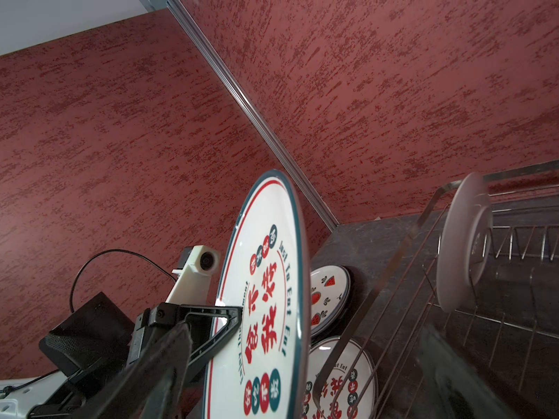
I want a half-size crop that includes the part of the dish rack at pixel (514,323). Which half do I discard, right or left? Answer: left
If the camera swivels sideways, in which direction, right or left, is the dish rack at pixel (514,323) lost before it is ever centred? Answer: left
